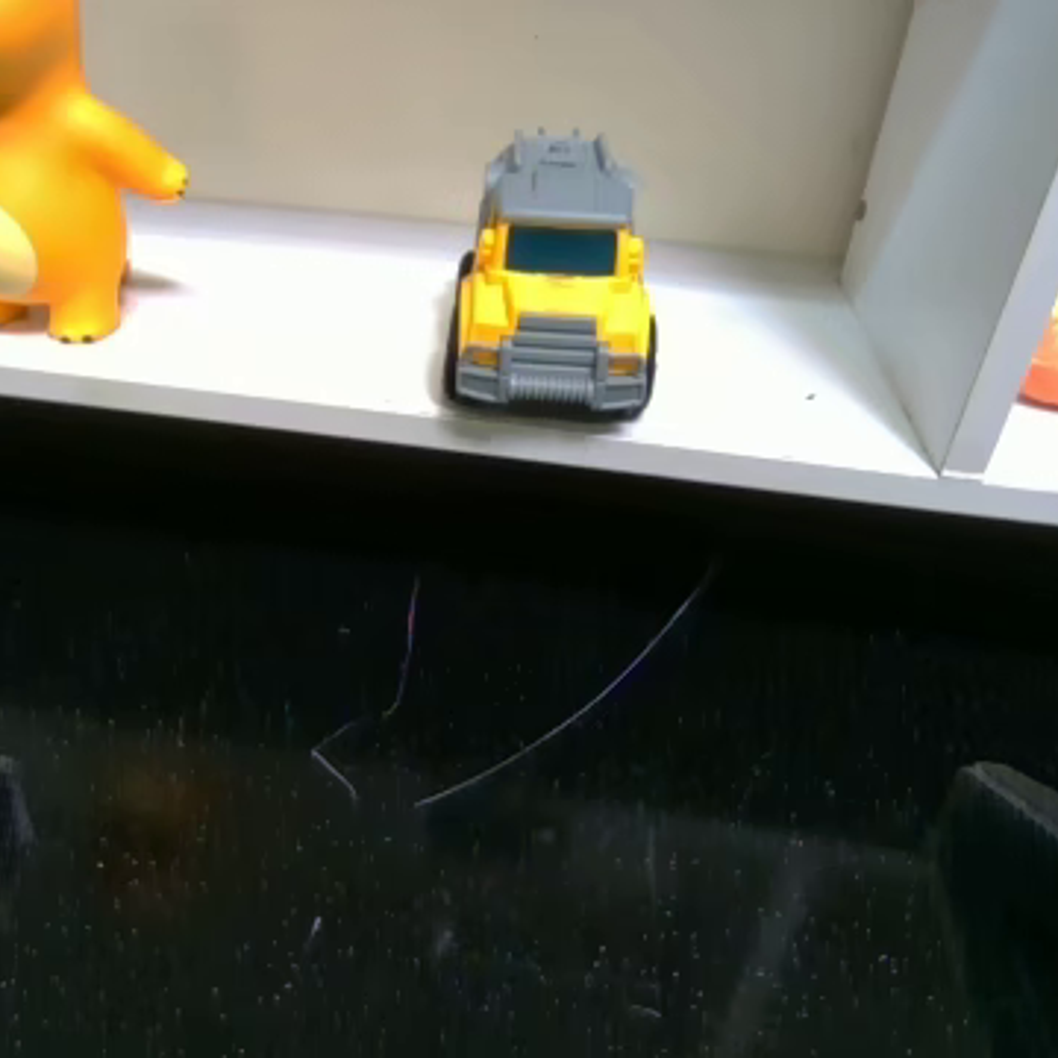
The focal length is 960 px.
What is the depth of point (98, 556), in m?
0.39
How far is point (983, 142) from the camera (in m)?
0.29
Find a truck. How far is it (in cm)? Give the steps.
Position in the image: (553, 280)
Edges: (464, 264), (645, 283)
Size in the image = √((645 - 464)² + (283 - 264)²) = 182 px
True size ≈ 5.4 cm
Depth = focal length × true size / size in the image = 960 × 5.4 / 182 = 28.5 cm
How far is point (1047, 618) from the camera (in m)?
0.38
